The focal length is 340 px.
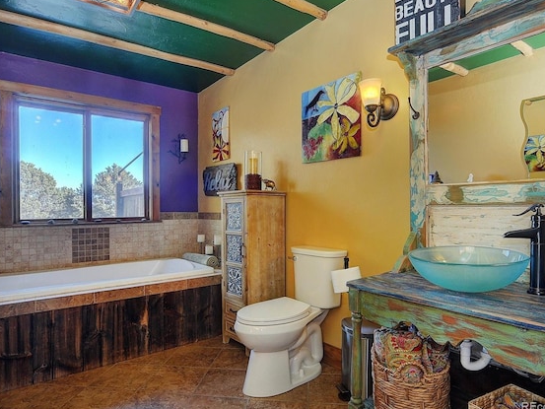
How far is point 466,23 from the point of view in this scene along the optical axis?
149cm

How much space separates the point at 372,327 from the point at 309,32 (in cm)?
213

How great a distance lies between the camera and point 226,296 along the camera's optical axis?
2867 mm

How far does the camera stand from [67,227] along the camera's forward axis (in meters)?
3.24

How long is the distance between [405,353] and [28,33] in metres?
3.40

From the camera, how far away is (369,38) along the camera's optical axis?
84.4 inches

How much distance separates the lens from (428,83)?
69.7 inches

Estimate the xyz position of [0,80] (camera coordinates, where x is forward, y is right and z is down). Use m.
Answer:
(2.97, -2.40, -1.10)

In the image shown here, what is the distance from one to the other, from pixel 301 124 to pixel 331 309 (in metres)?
1.41

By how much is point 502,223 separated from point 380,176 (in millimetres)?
727

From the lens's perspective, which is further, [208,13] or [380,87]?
[208,13]

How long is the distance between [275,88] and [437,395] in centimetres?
243

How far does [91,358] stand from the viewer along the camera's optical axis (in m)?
2.40

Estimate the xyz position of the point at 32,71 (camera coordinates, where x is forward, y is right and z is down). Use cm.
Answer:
(311, -222, -123)

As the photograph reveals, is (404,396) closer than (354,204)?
Yes

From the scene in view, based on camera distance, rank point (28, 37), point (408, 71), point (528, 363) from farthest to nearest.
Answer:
point (28, 37) → point (408, 71) → point (528, 363)

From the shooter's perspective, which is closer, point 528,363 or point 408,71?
point 528,363

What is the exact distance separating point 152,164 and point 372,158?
2.57 meters

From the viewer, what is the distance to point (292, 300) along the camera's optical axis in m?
2.40

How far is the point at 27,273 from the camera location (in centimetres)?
294

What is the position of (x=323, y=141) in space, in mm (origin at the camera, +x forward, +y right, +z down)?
(2445, 370, -456)

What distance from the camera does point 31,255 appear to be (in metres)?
3.06

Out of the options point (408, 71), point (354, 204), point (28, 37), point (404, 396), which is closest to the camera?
point (404, 396)
